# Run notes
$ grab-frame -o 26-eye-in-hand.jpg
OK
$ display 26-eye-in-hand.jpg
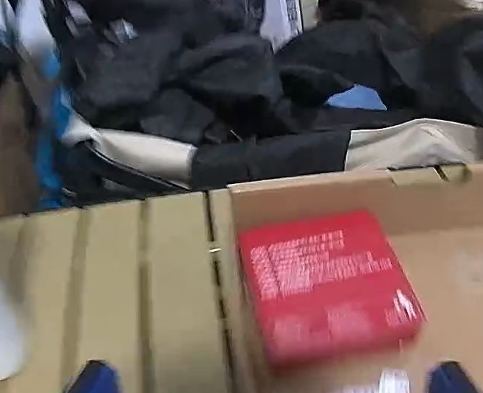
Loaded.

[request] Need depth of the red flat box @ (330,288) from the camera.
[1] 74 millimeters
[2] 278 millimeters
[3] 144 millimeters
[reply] [2] 278 millimeters
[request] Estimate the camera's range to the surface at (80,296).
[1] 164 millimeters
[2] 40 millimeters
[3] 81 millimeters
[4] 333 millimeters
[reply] [4] 333 millimeters
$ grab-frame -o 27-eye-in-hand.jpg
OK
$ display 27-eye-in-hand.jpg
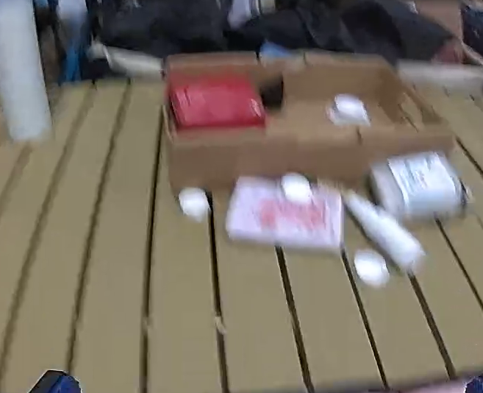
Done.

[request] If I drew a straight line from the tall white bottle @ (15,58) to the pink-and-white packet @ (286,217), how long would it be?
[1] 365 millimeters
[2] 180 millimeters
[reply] [1] 365 millimeters
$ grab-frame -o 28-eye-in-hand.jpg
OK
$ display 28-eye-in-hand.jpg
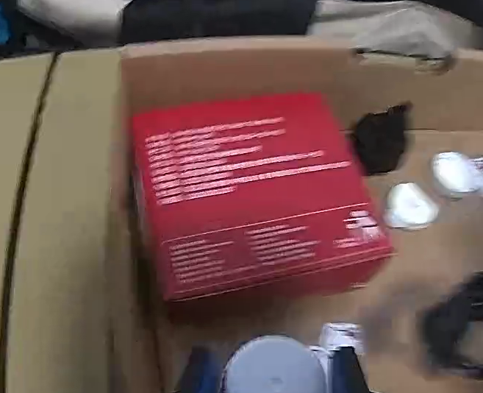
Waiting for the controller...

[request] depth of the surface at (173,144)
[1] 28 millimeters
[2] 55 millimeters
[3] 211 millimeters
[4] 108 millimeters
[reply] [3] 211 millimeters
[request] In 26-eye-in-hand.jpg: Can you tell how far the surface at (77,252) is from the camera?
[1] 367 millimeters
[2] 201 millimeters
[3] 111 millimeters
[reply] [1] 367 millimeters
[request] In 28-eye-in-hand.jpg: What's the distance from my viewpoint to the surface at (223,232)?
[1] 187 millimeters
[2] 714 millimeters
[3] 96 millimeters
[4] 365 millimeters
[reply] [1] 187 millimeters
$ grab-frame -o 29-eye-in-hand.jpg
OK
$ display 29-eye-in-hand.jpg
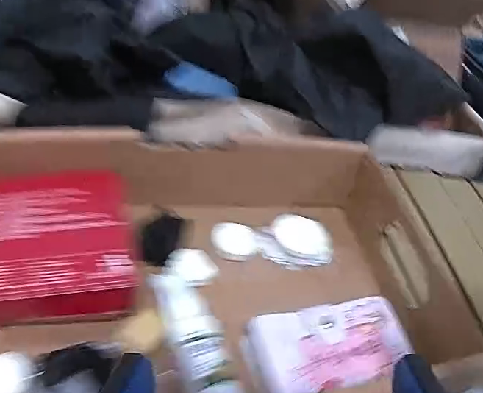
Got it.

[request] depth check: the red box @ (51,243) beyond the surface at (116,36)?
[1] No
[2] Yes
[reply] [1] No
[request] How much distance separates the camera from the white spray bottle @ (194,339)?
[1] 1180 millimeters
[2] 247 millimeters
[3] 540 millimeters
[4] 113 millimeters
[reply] [2] 247 millimeters
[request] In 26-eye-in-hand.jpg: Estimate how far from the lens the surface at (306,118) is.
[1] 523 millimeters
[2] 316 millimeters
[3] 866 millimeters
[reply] [1] 523 millimeters
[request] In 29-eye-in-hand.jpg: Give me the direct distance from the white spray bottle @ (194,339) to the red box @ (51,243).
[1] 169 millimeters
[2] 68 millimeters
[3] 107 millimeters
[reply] [3] 107 millimeters
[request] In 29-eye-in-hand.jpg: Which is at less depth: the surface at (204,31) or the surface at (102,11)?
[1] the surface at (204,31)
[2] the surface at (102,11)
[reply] [2] the surface at (102,11)
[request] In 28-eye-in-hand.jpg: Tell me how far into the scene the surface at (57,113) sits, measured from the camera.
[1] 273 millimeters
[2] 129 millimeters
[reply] [1] 273 millimeters
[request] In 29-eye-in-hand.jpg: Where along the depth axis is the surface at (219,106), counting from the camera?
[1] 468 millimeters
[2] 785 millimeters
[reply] [1] 468 millimeters
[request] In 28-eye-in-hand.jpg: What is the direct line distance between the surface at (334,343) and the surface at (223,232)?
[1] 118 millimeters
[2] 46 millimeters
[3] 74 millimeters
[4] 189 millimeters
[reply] [3] 74 millimeters
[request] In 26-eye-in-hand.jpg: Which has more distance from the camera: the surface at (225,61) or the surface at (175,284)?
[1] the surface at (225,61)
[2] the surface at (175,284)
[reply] [1] the surface at (225,61)
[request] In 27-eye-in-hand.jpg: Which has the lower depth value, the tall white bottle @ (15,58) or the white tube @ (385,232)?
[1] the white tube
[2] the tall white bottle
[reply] [1] the white tube
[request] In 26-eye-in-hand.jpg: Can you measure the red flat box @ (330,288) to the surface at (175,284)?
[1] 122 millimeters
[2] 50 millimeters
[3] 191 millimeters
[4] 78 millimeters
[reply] [1] 122 millimeters
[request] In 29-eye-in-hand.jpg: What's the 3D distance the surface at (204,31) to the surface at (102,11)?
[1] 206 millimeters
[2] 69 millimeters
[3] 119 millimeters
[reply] [1] 206 millimeters
